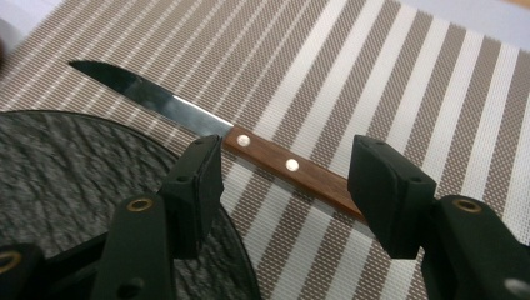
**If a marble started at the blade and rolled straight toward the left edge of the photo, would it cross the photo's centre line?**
no

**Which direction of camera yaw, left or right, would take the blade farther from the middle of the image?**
right

